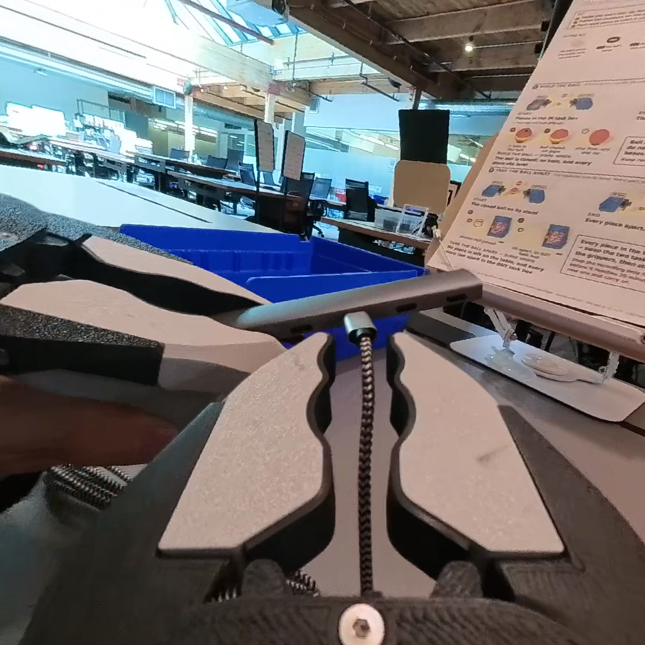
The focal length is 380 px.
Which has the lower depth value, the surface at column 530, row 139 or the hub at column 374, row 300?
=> The hub at column 374, row 300
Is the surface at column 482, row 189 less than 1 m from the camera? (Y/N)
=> Y
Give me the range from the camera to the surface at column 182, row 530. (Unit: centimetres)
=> 6.5 cm
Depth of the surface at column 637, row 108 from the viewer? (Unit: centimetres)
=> 41.0 cm
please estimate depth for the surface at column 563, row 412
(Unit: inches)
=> 15.0 in
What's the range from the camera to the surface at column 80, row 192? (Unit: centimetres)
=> 115.9 cm
